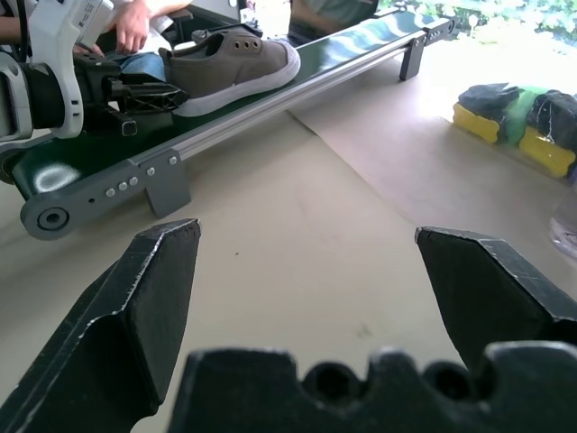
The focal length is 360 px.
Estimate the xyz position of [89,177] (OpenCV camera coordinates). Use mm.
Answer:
(-158, -31, 287)

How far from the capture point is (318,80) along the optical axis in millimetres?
435

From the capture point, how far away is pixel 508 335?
0.066 m

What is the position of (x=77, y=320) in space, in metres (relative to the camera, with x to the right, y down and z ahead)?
(-0.034, 0.017, 0.057)

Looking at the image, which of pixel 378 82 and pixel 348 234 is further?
pixel 378 82

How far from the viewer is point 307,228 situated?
0.350 m

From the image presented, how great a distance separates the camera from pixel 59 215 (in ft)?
0.891

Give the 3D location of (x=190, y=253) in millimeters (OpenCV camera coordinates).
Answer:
(-25, 10, 97)

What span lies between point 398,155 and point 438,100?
0.167 m

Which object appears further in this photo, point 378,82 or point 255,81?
point 378,82

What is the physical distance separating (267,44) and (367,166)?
178mm

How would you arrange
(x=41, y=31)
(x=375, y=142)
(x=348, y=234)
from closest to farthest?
(x=41, y=31)
(x=348, y=234)
(x=375, y=142)

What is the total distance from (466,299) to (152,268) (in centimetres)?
6.7

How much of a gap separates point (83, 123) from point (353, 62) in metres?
0.337

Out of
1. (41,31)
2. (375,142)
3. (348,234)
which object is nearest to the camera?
(41,31)

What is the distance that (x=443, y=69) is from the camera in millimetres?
612

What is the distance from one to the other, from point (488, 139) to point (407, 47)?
199 millimetres

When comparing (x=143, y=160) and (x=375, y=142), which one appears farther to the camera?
(x=375, y=142)

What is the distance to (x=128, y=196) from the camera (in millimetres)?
312

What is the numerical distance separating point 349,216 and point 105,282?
31.3cm

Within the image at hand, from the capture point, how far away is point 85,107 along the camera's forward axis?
0.935 ft

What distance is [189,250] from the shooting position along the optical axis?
96 millimetres

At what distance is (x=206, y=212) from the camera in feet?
1.199
